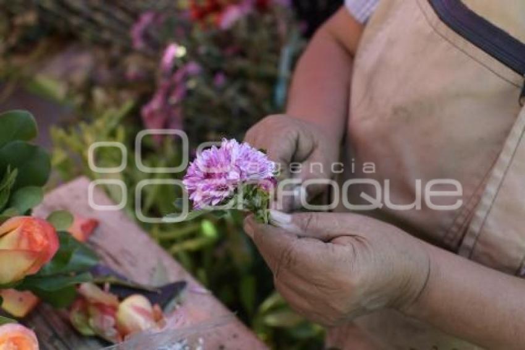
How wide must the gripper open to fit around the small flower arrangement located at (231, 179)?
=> About 65 millimetres.
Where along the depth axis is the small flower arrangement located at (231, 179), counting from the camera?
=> About 736 millimetres.
